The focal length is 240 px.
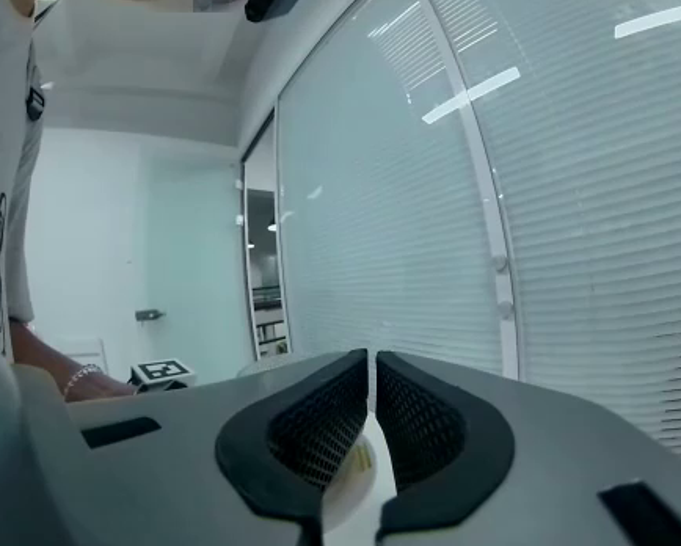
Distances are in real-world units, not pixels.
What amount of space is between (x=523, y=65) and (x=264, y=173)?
7.519 feet

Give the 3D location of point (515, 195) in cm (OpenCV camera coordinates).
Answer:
(35.8, -14.9, 38.9)

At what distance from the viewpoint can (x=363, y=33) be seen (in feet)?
2.129

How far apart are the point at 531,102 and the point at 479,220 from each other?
0.286 meters

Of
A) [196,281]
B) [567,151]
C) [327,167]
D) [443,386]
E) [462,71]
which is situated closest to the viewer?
[443,386]

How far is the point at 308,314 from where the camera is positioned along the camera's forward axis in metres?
1.161

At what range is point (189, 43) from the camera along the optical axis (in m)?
1.472

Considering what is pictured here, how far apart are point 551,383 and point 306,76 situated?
5.153ft

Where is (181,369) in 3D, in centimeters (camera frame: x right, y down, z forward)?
(-20.6, 13.0, 28.2)

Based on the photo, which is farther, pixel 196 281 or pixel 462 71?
pixel 196 281

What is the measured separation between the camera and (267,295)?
2485mm

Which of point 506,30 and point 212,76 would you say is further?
point 212,76

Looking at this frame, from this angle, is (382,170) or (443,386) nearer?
(443,386)

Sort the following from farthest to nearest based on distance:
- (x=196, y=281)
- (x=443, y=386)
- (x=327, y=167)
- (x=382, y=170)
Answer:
(x=196, y=281) → (x=327, y=167) → (x=382, y=170) → (x=443, y=386)

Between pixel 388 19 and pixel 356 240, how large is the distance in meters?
0.831

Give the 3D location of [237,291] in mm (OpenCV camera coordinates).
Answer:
(-906, 174, 2073)

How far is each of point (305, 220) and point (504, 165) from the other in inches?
34.21

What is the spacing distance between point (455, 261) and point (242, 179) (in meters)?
2.171

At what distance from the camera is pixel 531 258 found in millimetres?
384

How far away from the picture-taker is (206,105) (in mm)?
1883

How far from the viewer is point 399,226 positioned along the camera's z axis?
0.656m

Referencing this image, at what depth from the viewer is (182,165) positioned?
1791 millimetres

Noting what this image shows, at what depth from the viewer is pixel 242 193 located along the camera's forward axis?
2.110 m
